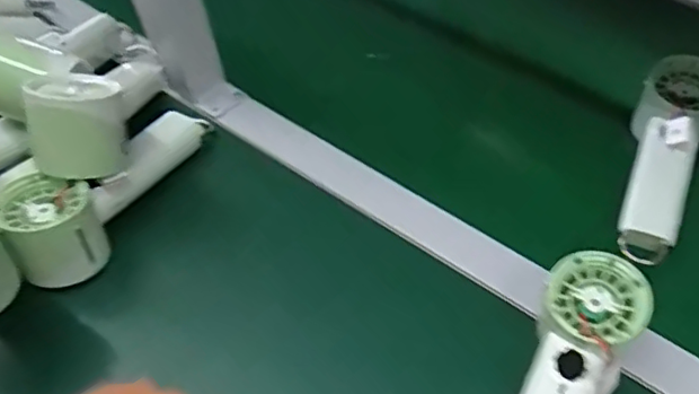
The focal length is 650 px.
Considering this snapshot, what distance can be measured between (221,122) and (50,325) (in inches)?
8.93

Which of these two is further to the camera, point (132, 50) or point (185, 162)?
point (132, 50)

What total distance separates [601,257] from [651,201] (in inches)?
4.38

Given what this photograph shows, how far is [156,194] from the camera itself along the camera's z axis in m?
0.550

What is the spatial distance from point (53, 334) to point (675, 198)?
0.509 m

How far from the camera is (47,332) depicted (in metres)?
0.542

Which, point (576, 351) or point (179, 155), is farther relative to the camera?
point (179, 155)

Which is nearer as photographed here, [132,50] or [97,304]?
[97,304]

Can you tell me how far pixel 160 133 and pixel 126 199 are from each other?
0.067 metres

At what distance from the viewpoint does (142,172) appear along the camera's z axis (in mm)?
541

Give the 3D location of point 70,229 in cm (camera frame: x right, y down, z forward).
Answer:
(-19.2, 2.4, 47.5)

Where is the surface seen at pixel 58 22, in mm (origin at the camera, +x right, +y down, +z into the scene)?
(-305, -182, 743)

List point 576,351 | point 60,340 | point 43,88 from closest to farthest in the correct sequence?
point 576,351, point 43,88, point 60,340

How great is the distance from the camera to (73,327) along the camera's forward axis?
1.791ft

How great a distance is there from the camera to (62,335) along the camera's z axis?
546mm

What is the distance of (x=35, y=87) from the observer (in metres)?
0.495

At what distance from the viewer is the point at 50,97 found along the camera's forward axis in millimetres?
487

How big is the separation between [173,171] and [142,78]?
112mm

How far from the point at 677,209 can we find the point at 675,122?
7.1 cm

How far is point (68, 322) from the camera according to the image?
0.543 meters

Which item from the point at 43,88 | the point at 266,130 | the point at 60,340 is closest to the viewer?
the point at 43,88

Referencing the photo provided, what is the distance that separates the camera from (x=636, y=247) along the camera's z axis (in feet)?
1.595

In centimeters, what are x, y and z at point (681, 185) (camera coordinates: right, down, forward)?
(26.5, -0.9, 50.1)
